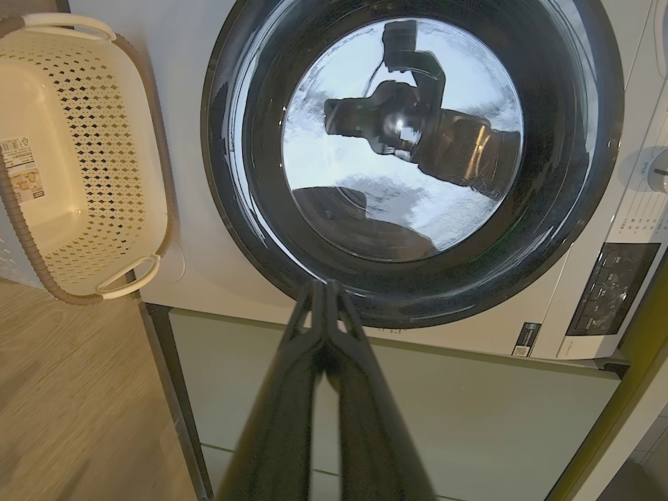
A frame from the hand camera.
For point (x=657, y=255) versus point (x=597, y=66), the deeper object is point (x=657, y=255).
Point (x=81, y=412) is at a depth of 552 mm.
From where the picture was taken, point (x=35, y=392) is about 464 mm away.
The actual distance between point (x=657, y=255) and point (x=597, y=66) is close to 260 mm.
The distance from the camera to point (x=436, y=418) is 603 mm.
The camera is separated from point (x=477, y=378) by 543 mm.
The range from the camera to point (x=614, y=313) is 465 mm.
